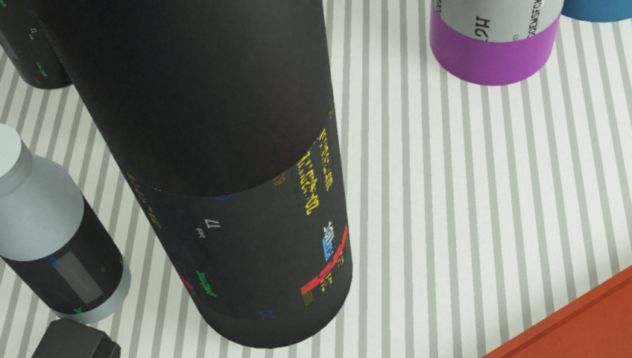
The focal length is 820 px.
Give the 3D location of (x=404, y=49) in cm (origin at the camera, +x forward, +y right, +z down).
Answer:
(51.2, 5.5, -8.1)

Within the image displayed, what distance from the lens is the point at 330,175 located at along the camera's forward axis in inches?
12.83

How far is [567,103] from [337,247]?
188mm

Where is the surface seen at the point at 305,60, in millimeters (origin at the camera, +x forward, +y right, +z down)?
(258, -3, -37)

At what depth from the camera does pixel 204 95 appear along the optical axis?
0.781ft

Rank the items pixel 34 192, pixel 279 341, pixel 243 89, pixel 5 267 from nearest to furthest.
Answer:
pixel 243 89 < pixel 34 192 < pixel 279 341 < pixel 5 267

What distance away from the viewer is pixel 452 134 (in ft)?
1.561

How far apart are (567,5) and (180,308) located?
29.6cm

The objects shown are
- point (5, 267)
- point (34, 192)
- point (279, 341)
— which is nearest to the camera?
point (34, 192)

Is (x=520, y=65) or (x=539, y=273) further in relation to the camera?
(x=520, y=65)

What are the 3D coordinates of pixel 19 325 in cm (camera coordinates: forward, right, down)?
(43.7, -15.8, 7.8)

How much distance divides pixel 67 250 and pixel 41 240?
19 millimetres

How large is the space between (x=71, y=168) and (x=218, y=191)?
0.764 feet

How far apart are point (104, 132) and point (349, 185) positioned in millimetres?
210

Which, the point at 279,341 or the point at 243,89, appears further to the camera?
the point at 279,341

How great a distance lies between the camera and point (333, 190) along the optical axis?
0.337 metres

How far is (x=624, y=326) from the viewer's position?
15.94 inches

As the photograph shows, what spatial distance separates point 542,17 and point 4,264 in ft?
1.073

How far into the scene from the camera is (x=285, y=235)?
323 millimetres

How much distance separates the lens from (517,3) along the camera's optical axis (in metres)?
0.431

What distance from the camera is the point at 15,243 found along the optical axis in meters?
0.355

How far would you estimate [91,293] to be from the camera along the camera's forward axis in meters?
0.410
